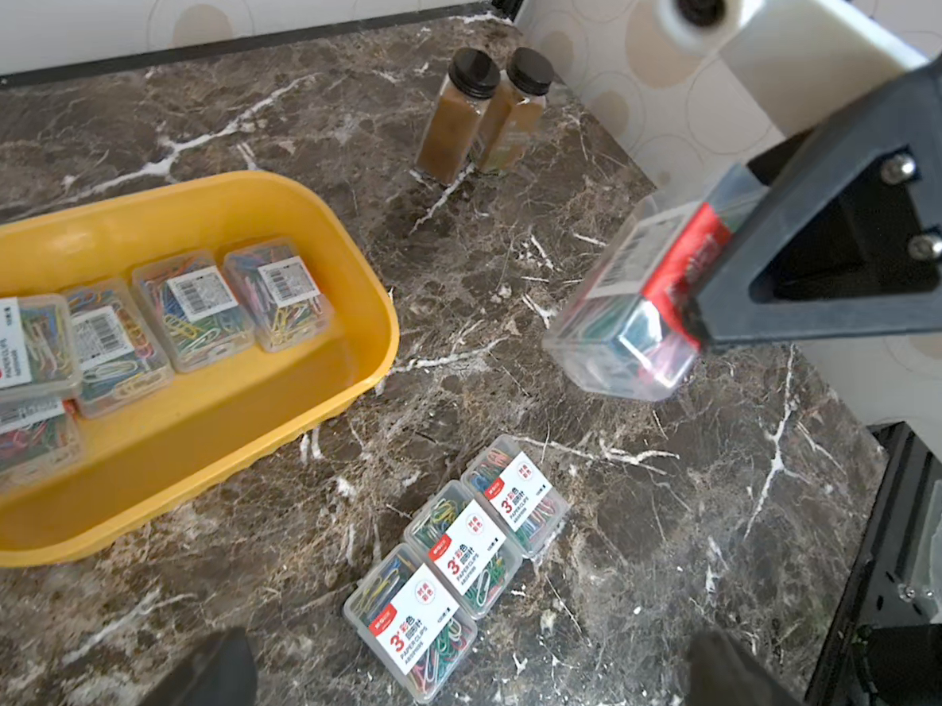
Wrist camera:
[request] Lateral offset, tool tip to the shallow yellow plastic storage tub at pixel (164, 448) (cm)?
[reply] Left by 17.9 cm.
[request] What is the depth gap between the gripper fingertips and the shallow yellow plastic storage tub, along the approach direction only (cm)?
[reply] 19.7 cm.
